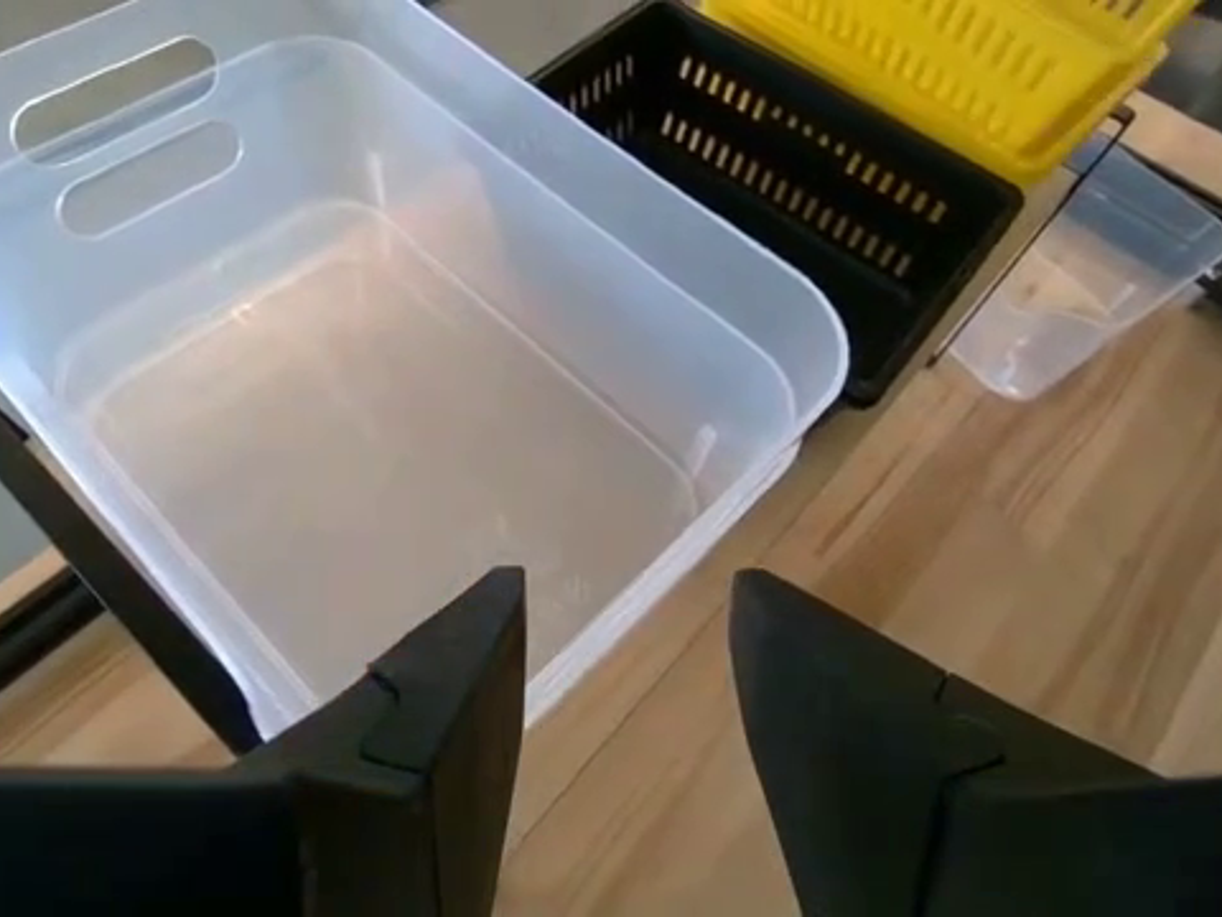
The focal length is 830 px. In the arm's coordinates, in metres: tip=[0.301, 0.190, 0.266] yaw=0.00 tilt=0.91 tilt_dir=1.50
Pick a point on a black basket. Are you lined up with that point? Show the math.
Black basket: at (843, 189)
Where the gripper would land if lowered straight down: (537, 865)
Gap right in the picture ≈ 0.103 m
Gap up in the picture ≈ 0.212 m
Picture right, in the arm's axes = (cos(yaw), sin(yaw)) = (cos(0.00), sin(0.00)) = (1.000, 0.000)
Picture up, in the arm's axes = (-sin(yaw), cos(yaw)) = (0.000, 1.000)
Move = gap right × picture right + gap up × picture up = 0.103 × (1.000, 0.000) + 0.212 × (0.000, 1.000) = (0.103, 0.212) m
Goal = tip + move = (0.301, 0.190) + (0.103, 0.212) = (0.404, 0.402) m
Distance to move = √(0.103² + 0.212²) = 0.236 m
Lined up (within 0.02 m)? 0.236 ≥ 0.02, so no
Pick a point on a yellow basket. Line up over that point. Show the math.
Yellow basket: at (1001, 72)
Where the gripper would land if lowered straight down: (537, 865)
Gap right in the picture ≈ 0.149 m
Gap up in the picture ≈ 0.230 m
Picture right, in the arm's axes = (cos(yaw), sin(yaw)) = (cos(0.00), sin(0.00)) = (1.000, 0.000)
Picture up, in the arm's axes = (-sin(yaw), cos(yaw)) = (0.000, 1.000)
Move = gap right × picture right + gap up × picture up = 0.149 × (1.000, 0.000) + 0.230 × (0.000, 1.000) = (0.149, 0.230) m
Goal = tip + move = (0.301, 0.190) + (0.149, 0.230) = (0.450, 0.420) m
Distance to move = √(0.149² + 0.230²) = 0.274 m
Lined up before the move (within 0.02 m)? 0.274 ≥ 0.02, so no
